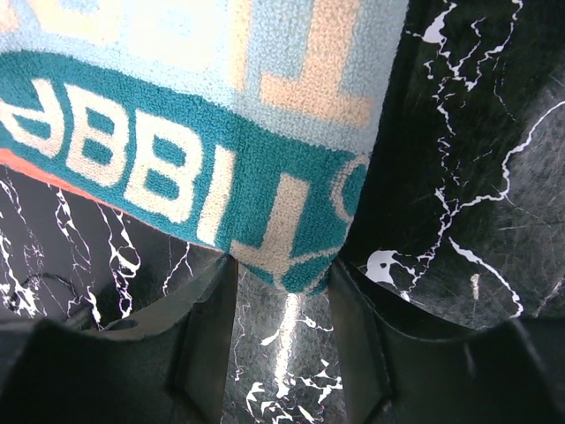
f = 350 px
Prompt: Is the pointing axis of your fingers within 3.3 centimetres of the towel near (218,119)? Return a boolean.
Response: false

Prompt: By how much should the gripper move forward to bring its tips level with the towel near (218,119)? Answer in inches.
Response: about 0.8 inches

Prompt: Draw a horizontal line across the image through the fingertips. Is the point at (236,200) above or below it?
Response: above

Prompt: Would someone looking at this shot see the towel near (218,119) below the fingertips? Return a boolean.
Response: false

